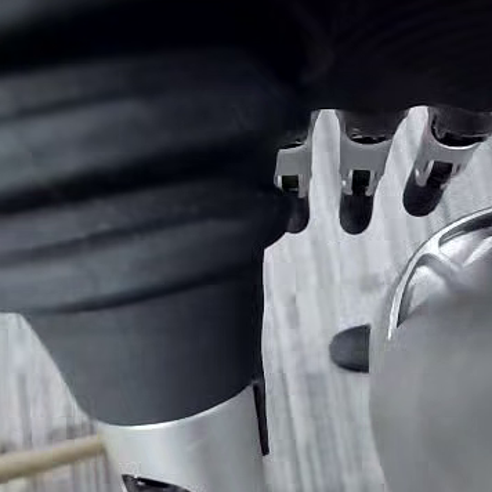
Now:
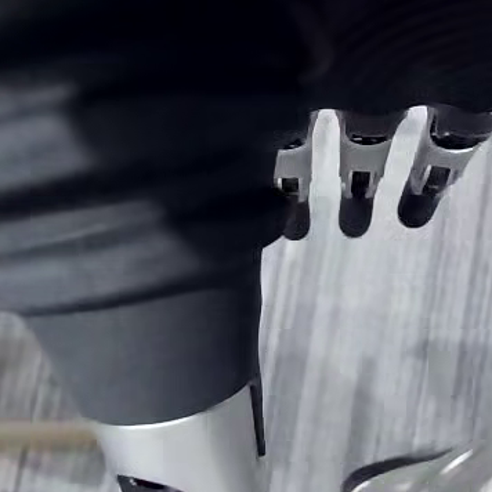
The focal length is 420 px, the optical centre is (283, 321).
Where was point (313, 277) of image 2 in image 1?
[328, 460]
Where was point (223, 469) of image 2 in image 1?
on the gripper
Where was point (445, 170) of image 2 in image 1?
on the gripper
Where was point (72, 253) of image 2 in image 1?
on the gripper
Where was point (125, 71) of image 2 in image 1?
on the gripper
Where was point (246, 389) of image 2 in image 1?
on the gripper
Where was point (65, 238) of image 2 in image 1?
on the gripper
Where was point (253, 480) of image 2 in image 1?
on the gripper
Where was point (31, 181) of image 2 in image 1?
on the gripper
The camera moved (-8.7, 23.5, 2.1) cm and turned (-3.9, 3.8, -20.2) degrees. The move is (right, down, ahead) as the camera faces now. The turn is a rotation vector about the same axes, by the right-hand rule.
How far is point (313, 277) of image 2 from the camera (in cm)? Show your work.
Same point in image 1: (328, 460)
Lens distortion: small
Corrected for the turn = (328, 460) rotated by (3.9, -3.8, 20.2) degrees = (255, 431)
Shift in y = 431 − 277 = 154 px
Pixels from centre = 431 − 321 = 110 px
Depth = (focal length × move down − pixels from centre × move ahead) ÷ shift = (420 × 23.5 − 110 × 2.1) ÷ 154 = (9870 − 231) ÷ 154 = 9639 ÷ 154 = 62.6 cm
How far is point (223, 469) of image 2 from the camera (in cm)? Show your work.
Same point in image 1: it moves with the camera, so can't triangulate
Depth by eye ≈ 6.8 cm
